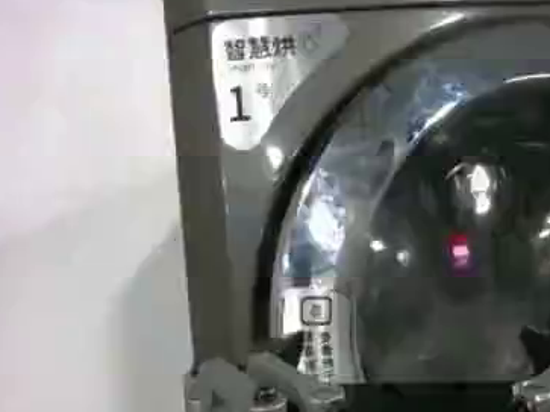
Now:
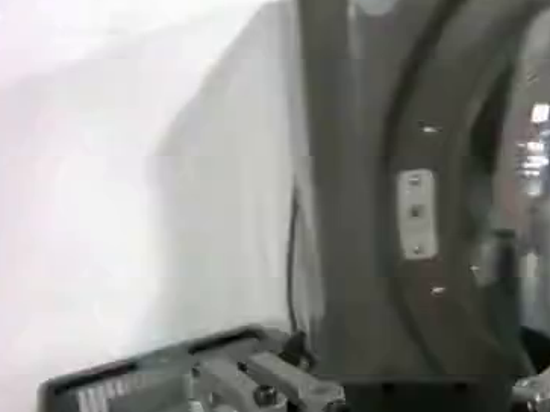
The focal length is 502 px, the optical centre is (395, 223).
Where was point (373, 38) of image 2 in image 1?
[242, 172]
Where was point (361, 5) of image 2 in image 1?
[230, 141]
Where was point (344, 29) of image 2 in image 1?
[214, 167]
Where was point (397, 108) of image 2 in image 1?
[271, 237]
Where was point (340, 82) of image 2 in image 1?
[212, 217]
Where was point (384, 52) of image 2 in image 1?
[253, 184]
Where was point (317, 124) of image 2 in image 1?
[192, 261]
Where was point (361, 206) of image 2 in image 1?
[238, 344]
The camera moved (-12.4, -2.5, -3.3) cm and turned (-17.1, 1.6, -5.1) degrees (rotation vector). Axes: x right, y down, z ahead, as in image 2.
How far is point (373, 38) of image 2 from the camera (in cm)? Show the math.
Match in image 1: (242, 172)
Lens distortion: small
With the camera's turn undone = (242, 172) rotated by (17.1, -1.6, 5.1) degrees = (225, -6)
Parallax in x = 225 - 373 = -148 px
Pixels from centre = 225 - 395 = -170 px
Depth = (focal length * move right - pixels from centre * move ahead) / parallax = (502 * (-12.4) - (-170) * (-3.3)) / (-148) = (-6224.8 - 561) / (-148) = -6785.8 / (-148) = 45.9 cm
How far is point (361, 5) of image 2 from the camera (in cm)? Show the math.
Match in image 1: (230, 141)
Lens distortion: small
With the camera's turn undone = (230, 141) rotated by (17.1, -1.6, 5.1) degrees = (212, -45)
Parallax in x = 212 - 361 = -149 px
Pixels from centre = 212 - 395 = -183 px
Depth = (focal length * move right - pixels from centre * move ahead) / parallax = (502 * (-12.4) - (-183) * (-3.3)) / (-149) = (-6224.8 - 603.9) / (-149) = -6828.7 / (-149) = 45.8 cm
